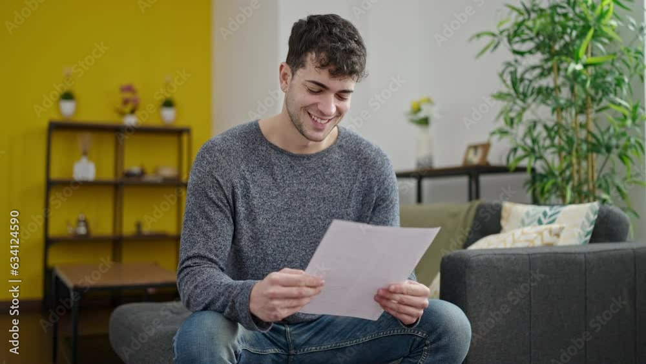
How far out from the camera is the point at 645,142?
3.09m

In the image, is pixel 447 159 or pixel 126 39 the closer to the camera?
pixel 447 159

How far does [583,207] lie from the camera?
7.85ft

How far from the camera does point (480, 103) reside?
14.2ft

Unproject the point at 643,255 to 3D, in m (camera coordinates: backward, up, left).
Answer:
(-2.20, -0.24, -1.04)

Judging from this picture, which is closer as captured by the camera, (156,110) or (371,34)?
(371,34)

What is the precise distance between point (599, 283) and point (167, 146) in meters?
4.36

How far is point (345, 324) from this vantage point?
1.60m

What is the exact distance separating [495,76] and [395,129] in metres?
0.91

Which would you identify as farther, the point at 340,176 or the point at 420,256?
the point at 340,176

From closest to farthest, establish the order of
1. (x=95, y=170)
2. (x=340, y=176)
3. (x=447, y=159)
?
(x=340, y=176)
(x=447, y=159)
(x=95, y=170)

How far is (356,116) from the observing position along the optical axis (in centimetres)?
471

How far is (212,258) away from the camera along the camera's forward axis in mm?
1482

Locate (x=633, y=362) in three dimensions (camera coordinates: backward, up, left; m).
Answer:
(-2.21, -0.58, -1.01)

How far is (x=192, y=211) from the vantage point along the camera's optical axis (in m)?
1.53

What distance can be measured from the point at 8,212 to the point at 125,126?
1.10m

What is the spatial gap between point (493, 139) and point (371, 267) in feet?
10.0

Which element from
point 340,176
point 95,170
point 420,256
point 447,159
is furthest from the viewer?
point 95,170

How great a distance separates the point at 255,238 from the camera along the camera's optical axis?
1.62 meters

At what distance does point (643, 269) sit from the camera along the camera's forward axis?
7.20 ft

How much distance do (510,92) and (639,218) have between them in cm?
89

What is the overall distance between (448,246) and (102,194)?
3.55m

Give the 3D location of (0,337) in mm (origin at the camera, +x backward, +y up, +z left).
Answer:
(-3920, -898, 1860)
